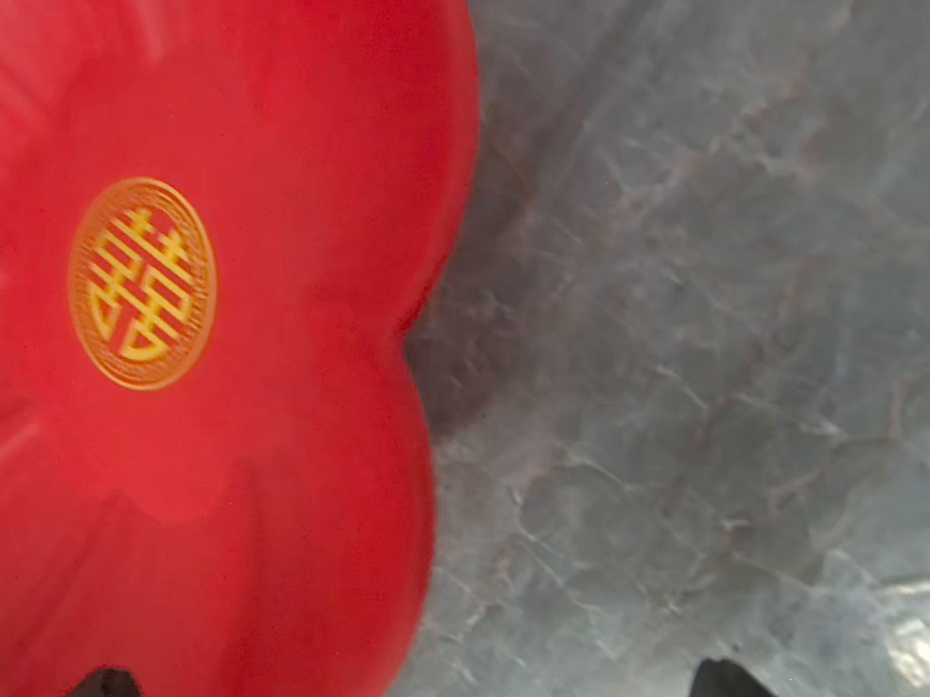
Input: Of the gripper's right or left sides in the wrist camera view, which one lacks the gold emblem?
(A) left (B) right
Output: B
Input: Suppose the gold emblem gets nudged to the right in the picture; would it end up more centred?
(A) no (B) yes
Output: B
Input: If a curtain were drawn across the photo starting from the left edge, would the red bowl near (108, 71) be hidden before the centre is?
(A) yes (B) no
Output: A
